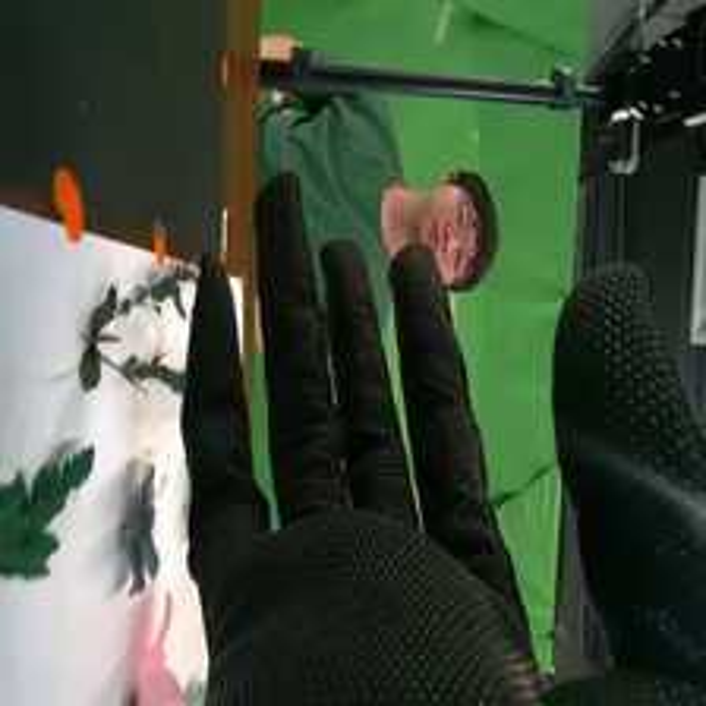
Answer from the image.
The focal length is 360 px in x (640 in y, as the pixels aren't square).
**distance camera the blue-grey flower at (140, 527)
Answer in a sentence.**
Relative to the camera, the blue-grey flower at (140, 527) sits at a depth of 24.7 centimeters.

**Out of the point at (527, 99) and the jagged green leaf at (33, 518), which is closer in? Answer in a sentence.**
Of the two, the point at (527, 99) and the jagged green leaf at (33, 518), the one nearest the camera is the jagged green leaf at (33, 518).

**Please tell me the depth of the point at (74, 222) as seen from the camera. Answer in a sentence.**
From where the picture was taken, the point at (74, 222) is about 18.6 centimeters away.

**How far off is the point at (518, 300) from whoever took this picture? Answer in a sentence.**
The point at (518, 300) has a depth from the camera of 143.3 centimeters.

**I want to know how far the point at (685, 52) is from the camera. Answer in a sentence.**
The point at (685, 52) sits 45.7 centimeters from the camera.

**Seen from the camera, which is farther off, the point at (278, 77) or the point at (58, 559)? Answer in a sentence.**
Given the point at (278, 77) and the point at (58, 559), the farther one from the lens is the point at (278, 77).

